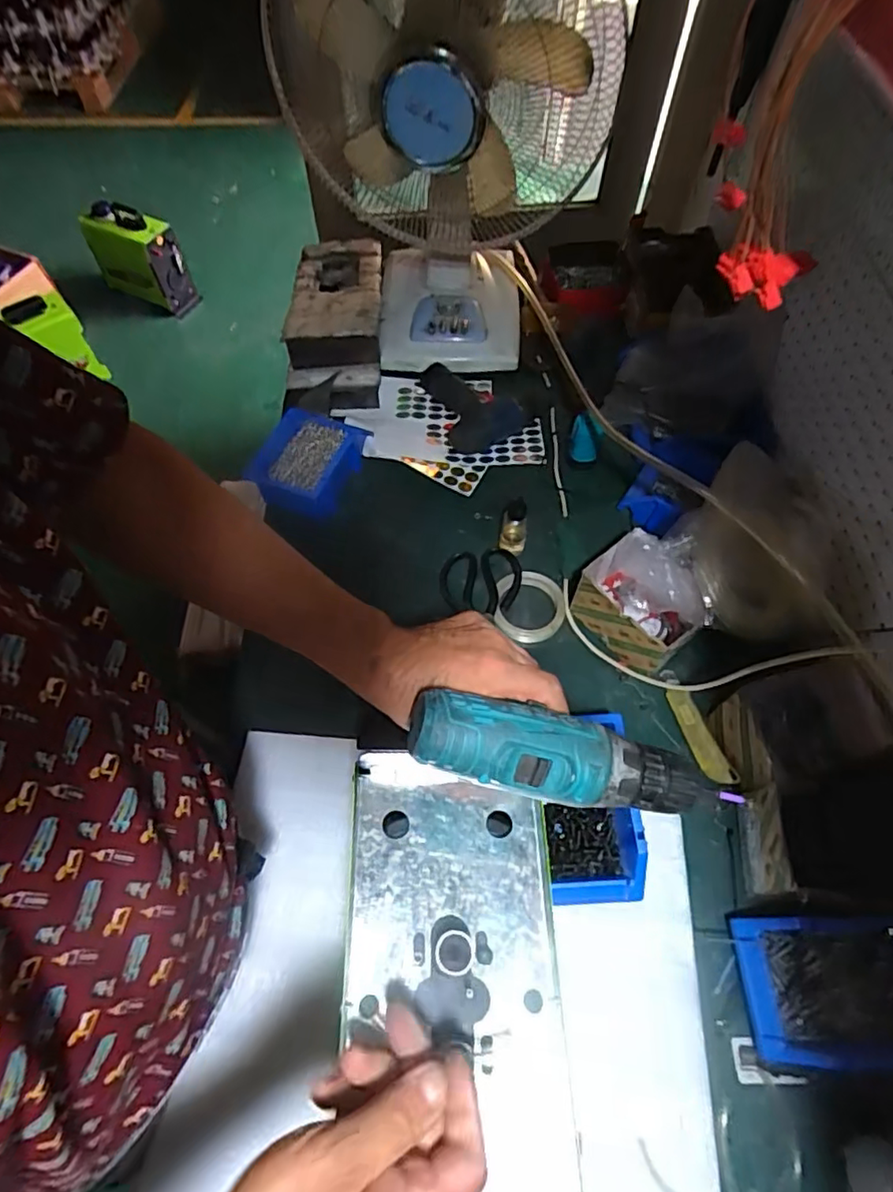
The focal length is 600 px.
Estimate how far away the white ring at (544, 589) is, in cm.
79.4
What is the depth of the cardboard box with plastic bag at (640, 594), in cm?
72.3
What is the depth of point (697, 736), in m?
0.698
